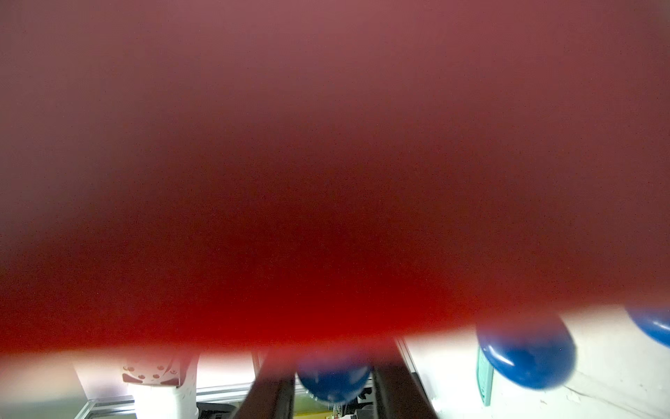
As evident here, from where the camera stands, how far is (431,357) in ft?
1.384

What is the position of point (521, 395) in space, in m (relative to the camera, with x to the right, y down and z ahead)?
(0.189, 0.176, 0.232)

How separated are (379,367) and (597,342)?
20.3cm

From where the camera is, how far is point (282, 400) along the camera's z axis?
62 millimetres

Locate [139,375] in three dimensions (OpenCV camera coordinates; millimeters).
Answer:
(-194, 162, 238)

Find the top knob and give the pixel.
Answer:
(334, 380)

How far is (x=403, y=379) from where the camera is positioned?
0.066 m

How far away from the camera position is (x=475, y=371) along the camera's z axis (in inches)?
11.93

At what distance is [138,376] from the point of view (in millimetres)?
238

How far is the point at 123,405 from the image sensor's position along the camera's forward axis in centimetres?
73.0

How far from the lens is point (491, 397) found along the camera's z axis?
27.4 cm

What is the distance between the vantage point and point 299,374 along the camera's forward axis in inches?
4.03

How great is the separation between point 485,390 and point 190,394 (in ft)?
1.153
